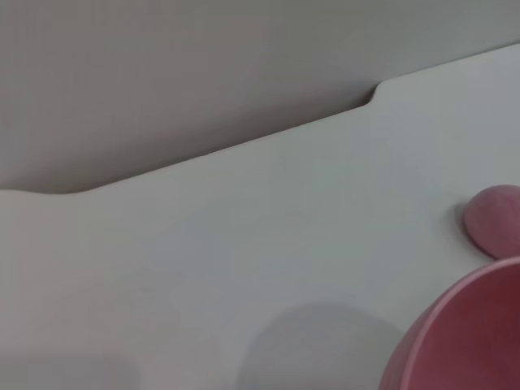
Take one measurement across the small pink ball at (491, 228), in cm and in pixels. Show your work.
True size ≈ 5.5 cm
Opposite edges: (491, 187), (491, 255)
Apparent size = 255 − 187 = 68 px
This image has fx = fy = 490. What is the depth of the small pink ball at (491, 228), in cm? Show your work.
Depth = focal length × true size ÷ apparent size = 490 × 5.5 ÷ 68 = 39.6 cm
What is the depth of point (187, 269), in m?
0.322
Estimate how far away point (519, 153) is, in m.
0.516
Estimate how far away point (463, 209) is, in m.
0.433
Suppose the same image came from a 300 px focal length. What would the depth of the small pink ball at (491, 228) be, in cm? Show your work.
Depth = focal length × true size ÷ apparent size = 300 × 5.5 ÷ 68 = 24.3 cm
